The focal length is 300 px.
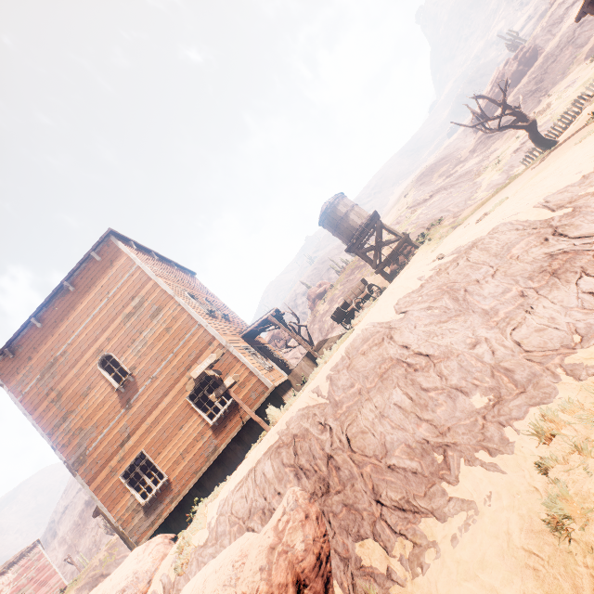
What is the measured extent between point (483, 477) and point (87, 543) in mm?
76668

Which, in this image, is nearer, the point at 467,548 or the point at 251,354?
the point at 467,548

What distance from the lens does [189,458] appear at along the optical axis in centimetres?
1156

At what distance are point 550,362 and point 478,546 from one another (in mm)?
2333

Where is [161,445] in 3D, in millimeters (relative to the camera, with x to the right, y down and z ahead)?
(-5360, 5913, 11789)

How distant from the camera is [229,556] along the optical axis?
5270 mm

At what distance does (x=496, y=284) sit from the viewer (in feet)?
16.2

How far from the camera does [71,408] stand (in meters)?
12.5

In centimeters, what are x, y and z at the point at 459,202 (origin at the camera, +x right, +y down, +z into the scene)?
(1628, -942, 2969)

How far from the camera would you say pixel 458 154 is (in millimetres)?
56969

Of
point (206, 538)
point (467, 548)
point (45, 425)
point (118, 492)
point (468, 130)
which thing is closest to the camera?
point (467, 548)

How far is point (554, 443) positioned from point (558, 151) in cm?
1175

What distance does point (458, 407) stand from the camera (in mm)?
4312

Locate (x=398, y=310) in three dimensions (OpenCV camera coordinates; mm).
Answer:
(2085, 276, 6094)

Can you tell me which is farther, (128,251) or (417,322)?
(128,251)

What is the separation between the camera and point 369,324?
6527 mm

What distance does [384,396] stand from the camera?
17.1 feet

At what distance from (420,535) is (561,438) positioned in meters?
2.07

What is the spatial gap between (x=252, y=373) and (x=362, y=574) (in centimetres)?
824

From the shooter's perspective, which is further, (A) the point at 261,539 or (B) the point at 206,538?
(B) the point at 206,538

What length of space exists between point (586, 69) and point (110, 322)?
1831 inches

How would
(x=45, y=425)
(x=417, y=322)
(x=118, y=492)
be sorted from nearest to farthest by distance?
(x=417, y=322), (x=118, y=492), (x=45, y=425)

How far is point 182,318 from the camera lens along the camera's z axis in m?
12.5
